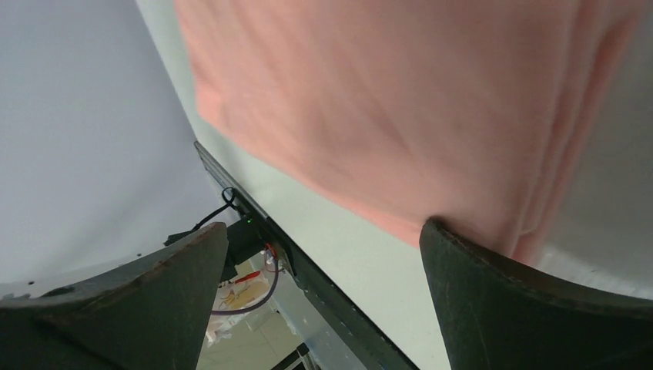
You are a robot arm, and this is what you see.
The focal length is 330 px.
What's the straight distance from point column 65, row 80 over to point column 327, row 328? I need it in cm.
59.1 centimetres
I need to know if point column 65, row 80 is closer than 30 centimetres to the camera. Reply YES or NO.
NO
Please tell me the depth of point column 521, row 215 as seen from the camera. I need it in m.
0.111 metres
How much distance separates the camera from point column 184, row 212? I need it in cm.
80.1 centimetres
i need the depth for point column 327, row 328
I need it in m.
0.510 metres
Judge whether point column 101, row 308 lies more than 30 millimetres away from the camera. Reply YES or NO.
YES
